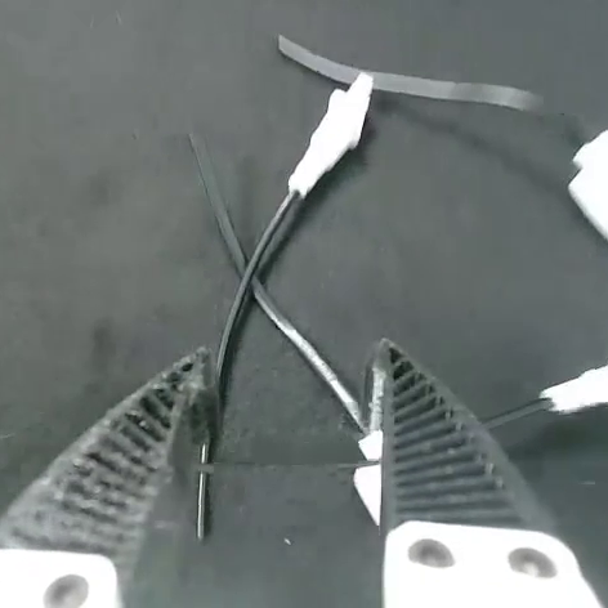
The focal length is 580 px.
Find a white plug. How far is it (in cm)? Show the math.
Pixel: (336, 134)
Opposite edges: (306, 195), (365, 75)
Size in pixels = sqrt((365 - 306)^2 + (195 - 75)^2) = 134 px
True size: about 5.4 cm
Distance = focal length * true size / size in pixels = 580 * 5.4 / 134 = 23.4 cm
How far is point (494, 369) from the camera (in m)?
0.211
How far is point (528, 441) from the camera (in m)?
0.204
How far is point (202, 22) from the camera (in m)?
0.257
